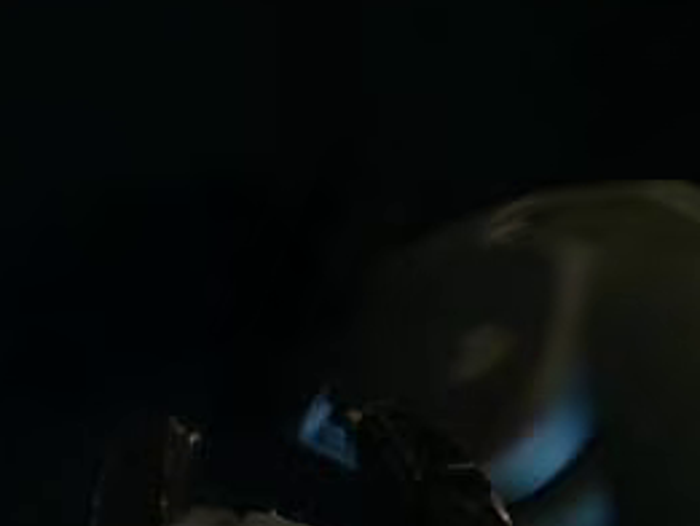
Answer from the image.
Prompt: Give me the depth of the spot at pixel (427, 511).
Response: It's roughly 8.6 cm from the lens.

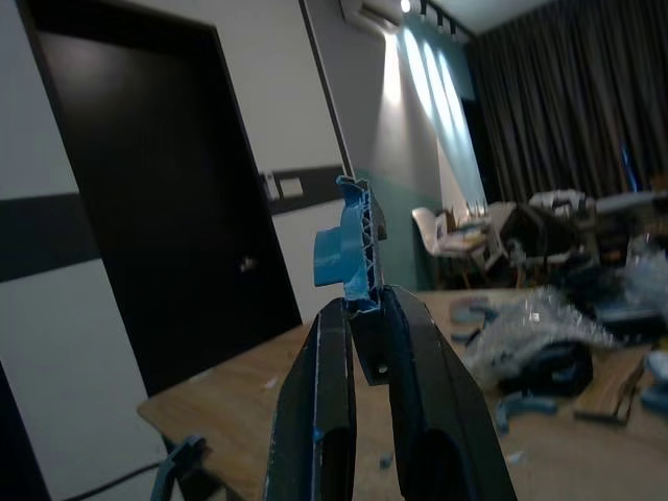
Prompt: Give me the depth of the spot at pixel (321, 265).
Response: It's roughly 13.2 cm from the lens.

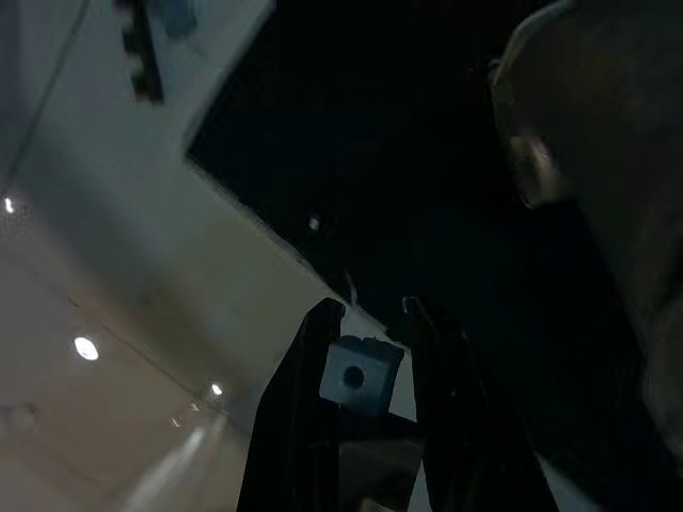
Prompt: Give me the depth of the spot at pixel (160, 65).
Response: It's roughly 58.8 cm from the lens.

